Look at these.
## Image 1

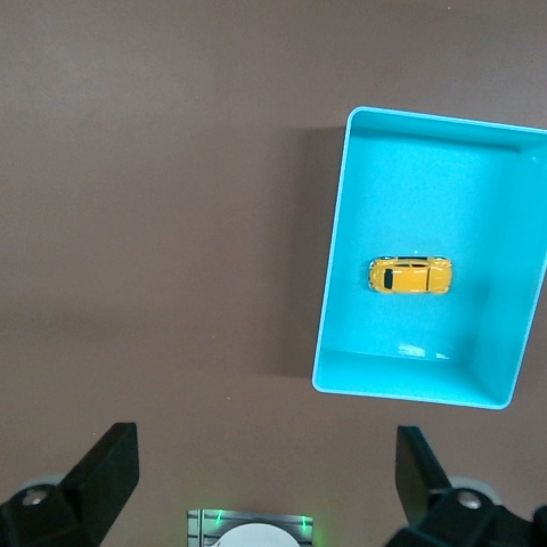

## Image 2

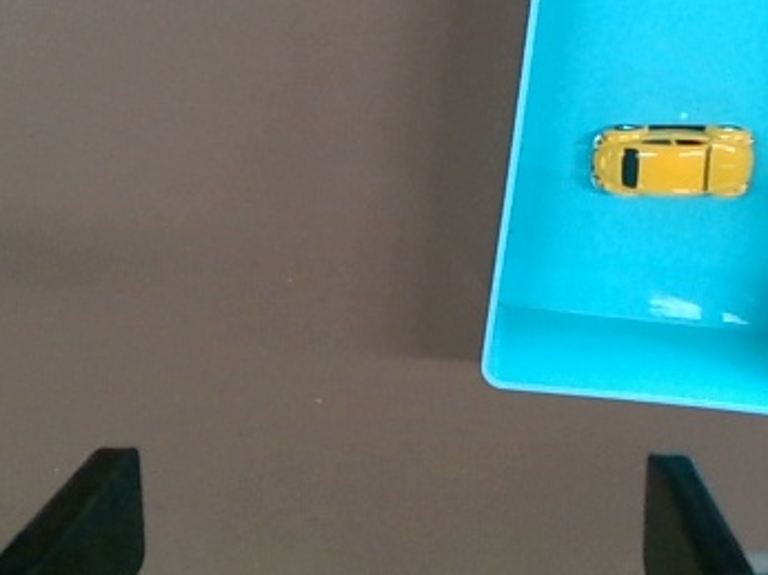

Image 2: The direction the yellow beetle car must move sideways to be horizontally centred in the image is left.
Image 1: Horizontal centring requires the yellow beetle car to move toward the left.
